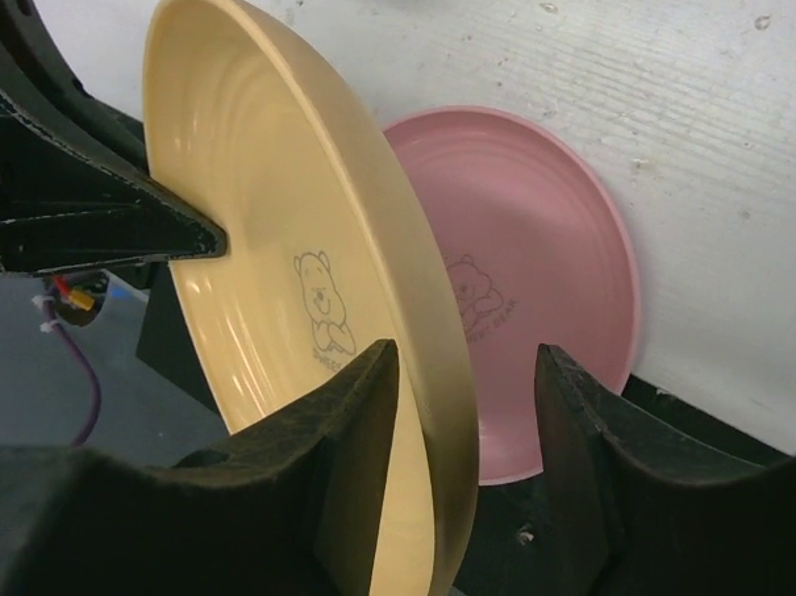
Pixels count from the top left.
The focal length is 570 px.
The arm's lateral step to align the jaws with the yellow plate near 269,149 is 7 cm to the left.
Along the tool axis, the yellow plate near 269,149 sits beyond the tool tip by 8 cm.
The axial distance from the jaws to the light pink plate near 516,204 is 14 cm.
With respect to the fingers, the light pink plate near 516,204 is located on the right.
